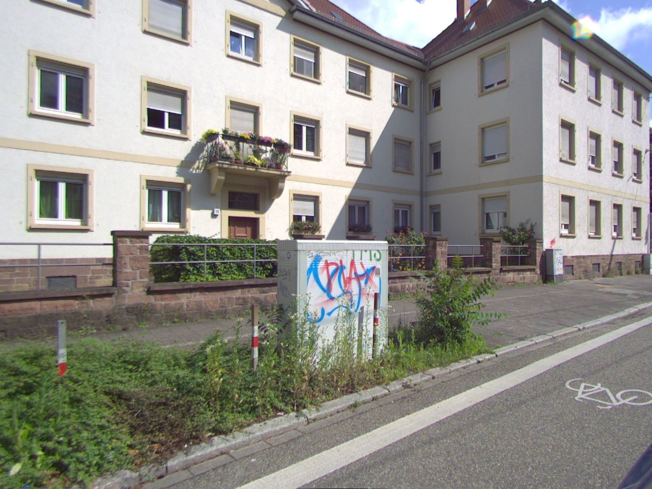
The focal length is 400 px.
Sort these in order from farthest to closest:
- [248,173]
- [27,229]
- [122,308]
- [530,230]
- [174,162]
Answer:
[530,230] > [248,173] > [174,162] > [27,229] > [122,308]

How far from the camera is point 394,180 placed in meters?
18.9

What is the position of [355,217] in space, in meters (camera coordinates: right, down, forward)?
(1.34, -1.16, 17.83)

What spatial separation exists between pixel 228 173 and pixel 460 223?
34.8ft

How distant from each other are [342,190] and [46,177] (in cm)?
1017

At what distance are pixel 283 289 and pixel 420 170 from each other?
16323 mm

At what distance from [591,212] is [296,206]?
1305cm

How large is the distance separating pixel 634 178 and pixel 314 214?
56.2 ft

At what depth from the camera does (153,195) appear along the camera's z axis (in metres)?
13.3

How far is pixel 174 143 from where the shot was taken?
13.3 meters

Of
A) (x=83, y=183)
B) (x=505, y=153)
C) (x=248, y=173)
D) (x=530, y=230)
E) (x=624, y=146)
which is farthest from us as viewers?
(x=624, y=146)

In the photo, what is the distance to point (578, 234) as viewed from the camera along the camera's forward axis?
16636 mm

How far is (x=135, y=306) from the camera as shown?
7.05 metres

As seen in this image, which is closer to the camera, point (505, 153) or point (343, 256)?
point (343, 256)

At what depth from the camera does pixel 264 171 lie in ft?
46.4

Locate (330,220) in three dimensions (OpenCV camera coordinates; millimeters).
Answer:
(214, -977, 16815)

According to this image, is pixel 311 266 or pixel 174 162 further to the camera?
pixel 174 162

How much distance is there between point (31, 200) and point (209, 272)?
6.55 metres

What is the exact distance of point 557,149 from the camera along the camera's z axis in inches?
619

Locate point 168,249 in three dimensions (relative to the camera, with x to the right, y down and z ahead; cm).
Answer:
(-323, 10, 844)

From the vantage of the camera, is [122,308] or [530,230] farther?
[530,230]

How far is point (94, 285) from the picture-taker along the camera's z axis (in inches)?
273

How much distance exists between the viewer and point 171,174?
13.3m
